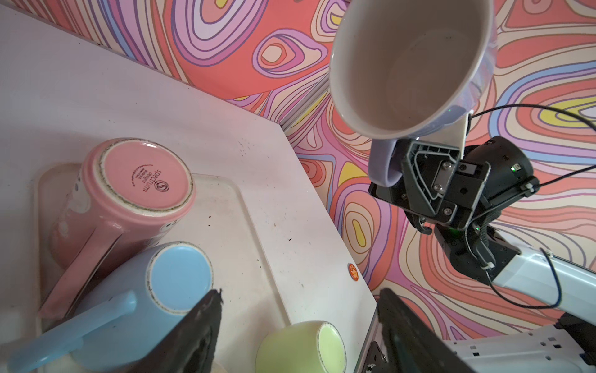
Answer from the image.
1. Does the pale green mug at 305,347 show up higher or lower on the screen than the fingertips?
The pale green mug at 305,347 is lower in the camera image.
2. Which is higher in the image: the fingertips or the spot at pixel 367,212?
In the image, the spot at pixel 367,212 appears higher than the fingertips.
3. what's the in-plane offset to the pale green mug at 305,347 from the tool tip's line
Go 0.3 in to the right and 7.6 in down.
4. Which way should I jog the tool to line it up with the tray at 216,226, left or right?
Left, I think.
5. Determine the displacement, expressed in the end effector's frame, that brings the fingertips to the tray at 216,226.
The hand-frame displacement from the fingertips to the tray at 216,226 is 5.5 in to the left, 5.2 in down and 9.0 in forward.
